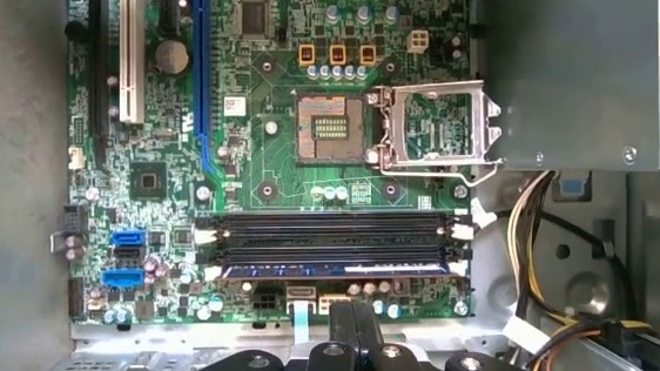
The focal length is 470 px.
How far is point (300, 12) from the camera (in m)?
0.283
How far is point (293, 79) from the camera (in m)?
0.283
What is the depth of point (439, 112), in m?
0.286
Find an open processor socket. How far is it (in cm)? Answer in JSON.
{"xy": [330, 126], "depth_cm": 28.3}
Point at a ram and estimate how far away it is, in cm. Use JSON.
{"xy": [336, 268], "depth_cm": 26.9}
